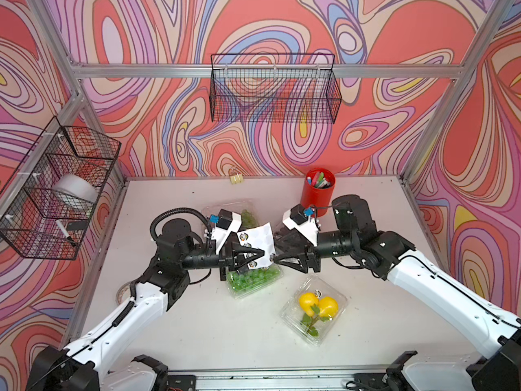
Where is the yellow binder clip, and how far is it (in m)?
(236, 178), 1.203 m
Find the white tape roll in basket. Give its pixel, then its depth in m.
(77, 187), 0.752 m
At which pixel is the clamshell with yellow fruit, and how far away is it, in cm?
(315, 309), 82.6 cm
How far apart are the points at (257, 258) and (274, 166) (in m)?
0.63
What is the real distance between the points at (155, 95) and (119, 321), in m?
0.76
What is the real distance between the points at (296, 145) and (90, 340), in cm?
93.8
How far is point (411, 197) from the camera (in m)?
1.23
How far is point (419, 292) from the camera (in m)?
0.51
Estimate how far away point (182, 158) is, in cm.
119.2
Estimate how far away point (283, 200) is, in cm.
113.6
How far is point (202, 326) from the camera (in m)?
0.88
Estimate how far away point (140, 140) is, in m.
1.12
